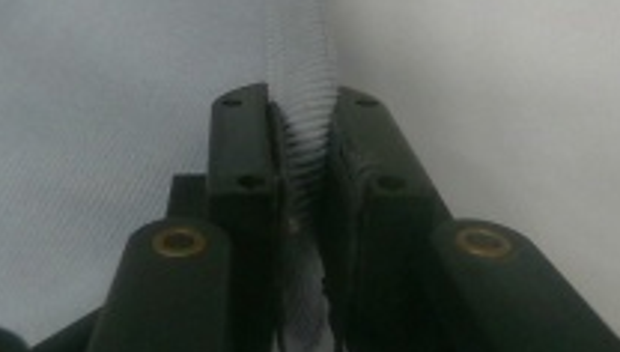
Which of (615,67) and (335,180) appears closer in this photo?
(335,180)

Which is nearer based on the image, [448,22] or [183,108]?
[183,108]

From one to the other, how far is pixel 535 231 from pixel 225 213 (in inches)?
3.18

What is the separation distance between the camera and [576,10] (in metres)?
0.153

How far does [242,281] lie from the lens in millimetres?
79

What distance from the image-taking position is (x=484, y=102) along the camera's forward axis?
0.478ft

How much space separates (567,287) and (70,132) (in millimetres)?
101

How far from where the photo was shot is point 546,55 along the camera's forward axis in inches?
5.89

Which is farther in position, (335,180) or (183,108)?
(183,108)

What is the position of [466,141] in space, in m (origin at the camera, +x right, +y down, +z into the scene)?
(0.033, -0.008, 0.143)

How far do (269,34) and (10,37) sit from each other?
6.4 cm

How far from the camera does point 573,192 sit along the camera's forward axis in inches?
5.51

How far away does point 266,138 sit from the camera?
0.089 m

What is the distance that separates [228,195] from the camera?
7.7 cm

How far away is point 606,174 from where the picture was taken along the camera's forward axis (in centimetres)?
14.1

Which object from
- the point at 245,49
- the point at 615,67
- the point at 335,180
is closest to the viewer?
the point at 335,180

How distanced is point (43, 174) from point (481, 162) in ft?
0.300

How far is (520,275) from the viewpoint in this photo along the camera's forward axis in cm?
6.9

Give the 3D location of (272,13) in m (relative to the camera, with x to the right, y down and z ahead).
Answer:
(-0.007, -0.031, 0.122)

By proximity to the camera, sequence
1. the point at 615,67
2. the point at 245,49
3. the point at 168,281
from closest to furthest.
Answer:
the point at 168,281 < the point at 245,49 < the point at 615,67

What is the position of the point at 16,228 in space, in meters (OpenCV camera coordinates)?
(-0.059, 0.011, 0.126)

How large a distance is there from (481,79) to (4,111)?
10.5cm
